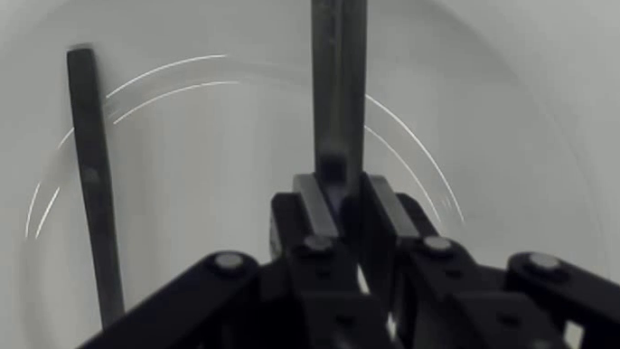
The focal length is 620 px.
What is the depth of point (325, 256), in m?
0.122
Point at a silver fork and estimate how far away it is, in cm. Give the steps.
Location: (340, 16)
Edge pixels: (311, 30), (366, 30)
Apparent span = 366 - 311 = 55 px
Actual span ≈ 1.5 cm
Distance = focal length * actual span / apparent span = 620 * 1.5 / 55 = 16.9 cm
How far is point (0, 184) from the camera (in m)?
0.249
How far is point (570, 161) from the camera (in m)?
0.201
